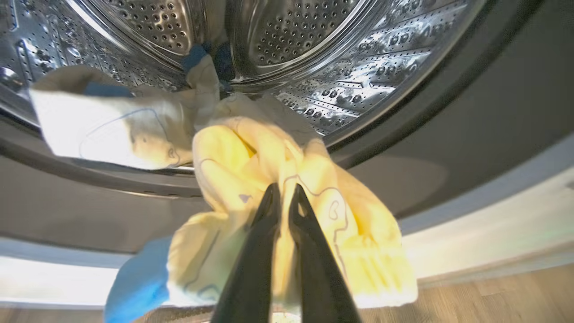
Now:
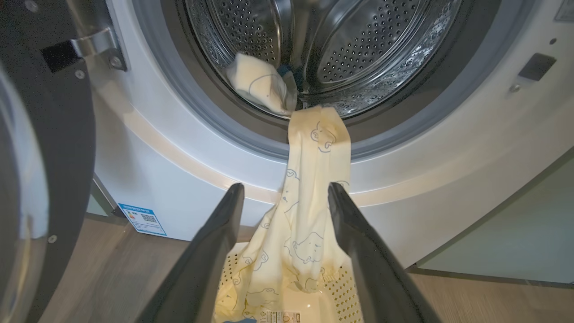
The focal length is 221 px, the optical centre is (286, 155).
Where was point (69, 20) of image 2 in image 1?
out of view
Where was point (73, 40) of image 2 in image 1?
out of view
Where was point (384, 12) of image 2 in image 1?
out of view
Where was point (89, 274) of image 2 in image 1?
out of view
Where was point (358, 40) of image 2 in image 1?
[304, 10]
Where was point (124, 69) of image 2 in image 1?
out of view
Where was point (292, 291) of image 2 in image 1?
out of view
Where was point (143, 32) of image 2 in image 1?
out of view
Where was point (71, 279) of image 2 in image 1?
out of view
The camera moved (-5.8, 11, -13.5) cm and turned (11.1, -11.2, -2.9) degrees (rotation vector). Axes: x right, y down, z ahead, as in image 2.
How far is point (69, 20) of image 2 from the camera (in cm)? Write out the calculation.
In image 1: out of view, so can't triangulate
Depth ≈ 16.7 cm
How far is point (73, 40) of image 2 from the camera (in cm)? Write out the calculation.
In image 1: out of view, so can't triangulate
Depth ≈ 17.3 cm
